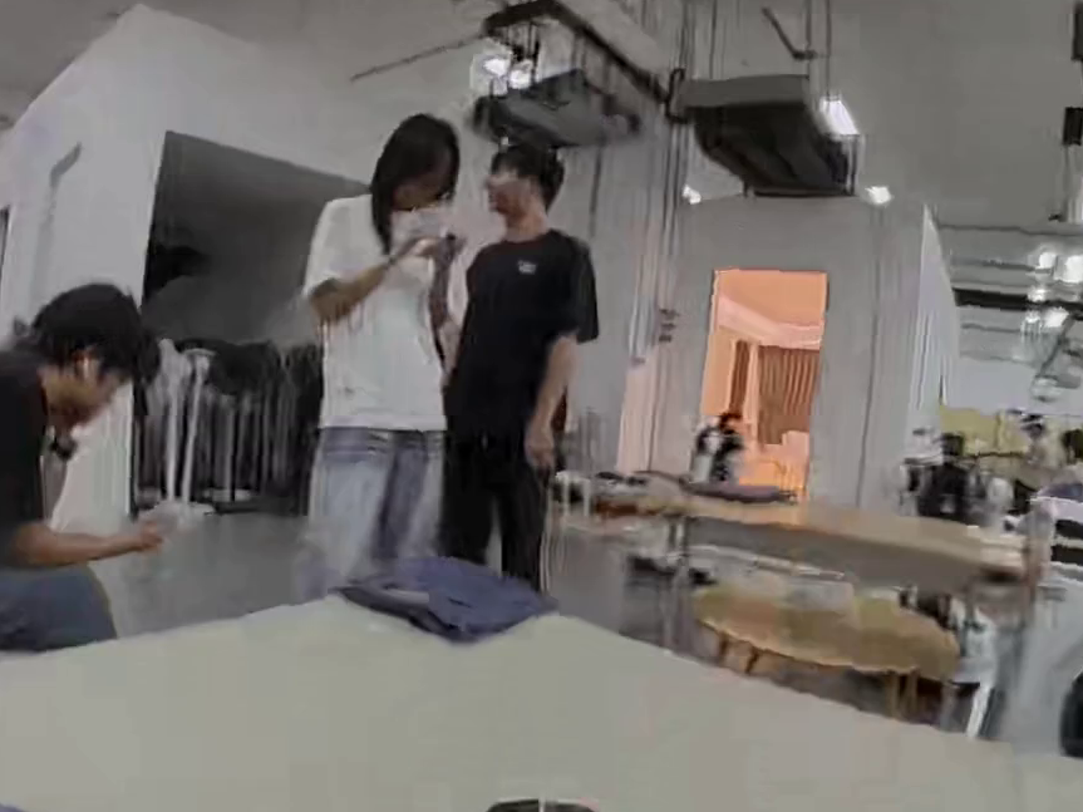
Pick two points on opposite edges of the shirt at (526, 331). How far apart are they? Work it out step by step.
Actual size ≈ 64.4 cm
Endpoints: (506, 438), (546, 233)
Size in pixels = √((546 − 506)² + (438 − 233)²) = 209 px
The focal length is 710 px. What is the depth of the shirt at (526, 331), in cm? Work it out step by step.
Distance from the camera = focal length × actual size ÷ size in pixels = 710 × 64.4 ÷ 209 = 218.8 cm
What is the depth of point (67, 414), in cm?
113.2
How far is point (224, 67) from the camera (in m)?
3.809
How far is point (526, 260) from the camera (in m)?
2.078
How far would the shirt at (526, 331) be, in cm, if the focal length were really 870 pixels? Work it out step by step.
Distance from the camera = focal length × actual size ÷ size in pixels = 870 × 64.4 ÷ 209 = 268.1 cm
